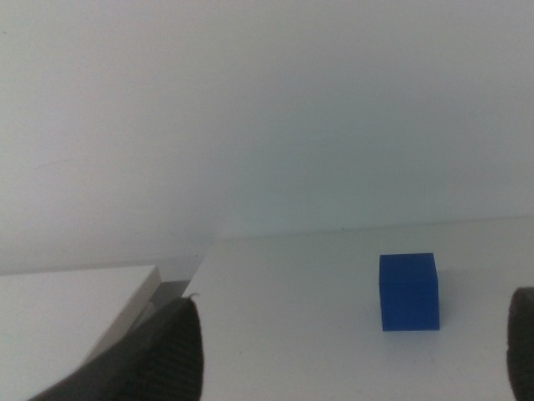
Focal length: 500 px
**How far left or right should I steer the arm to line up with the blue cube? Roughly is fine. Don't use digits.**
Right by six centimetres.

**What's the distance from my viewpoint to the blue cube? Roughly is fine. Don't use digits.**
Forty-four centimetres.

